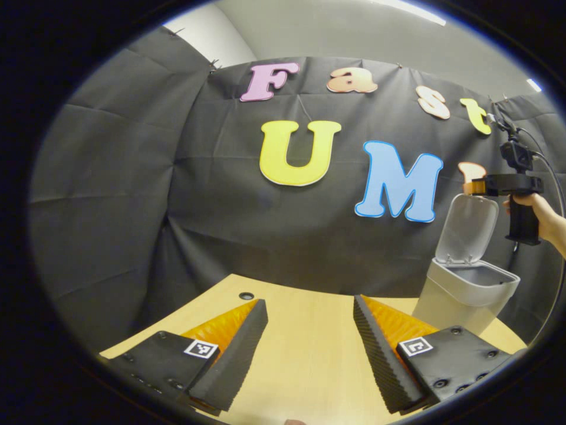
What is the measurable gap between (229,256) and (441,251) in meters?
0.862

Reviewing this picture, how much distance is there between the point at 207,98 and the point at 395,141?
110.5cm

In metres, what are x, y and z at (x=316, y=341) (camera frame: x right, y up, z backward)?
(0.085, -0.433, -0.430)

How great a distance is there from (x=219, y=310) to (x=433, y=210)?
1.000m

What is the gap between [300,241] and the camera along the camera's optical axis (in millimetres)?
784

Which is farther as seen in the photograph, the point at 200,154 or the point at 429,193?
the point at 200,154

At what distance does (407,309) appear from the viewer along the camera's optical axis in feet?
1.799

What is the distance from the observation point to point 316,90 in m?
0.769

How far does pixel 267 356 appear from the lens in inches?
14.20

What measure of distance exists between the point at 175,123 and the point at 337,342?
1401 mm

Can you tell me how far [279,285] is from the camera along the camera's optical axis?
805mm

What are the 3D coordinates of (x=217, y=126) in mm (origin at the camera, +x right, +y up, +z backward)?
(-363, 520, -874)

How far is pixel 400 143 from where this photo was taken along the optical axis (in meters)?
0.689

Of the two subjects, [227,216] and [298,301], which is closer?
[298,301]

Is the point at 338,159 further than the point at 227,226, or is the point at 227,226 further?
the point at 227,226

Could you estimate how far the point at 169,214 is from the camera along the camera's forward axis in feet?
3.101

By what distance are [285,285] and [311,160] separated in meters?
0.643

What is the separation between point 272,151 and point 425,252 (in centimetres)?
88.1

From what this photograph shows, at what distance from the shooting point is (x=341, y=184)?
2.442 ft

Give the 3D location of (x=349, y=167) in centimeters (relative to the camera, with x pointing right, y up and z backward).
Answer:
(27.7, 21.5, -73.7)

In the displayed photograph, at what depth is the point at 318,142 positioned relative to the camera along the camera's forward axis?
0.763 m
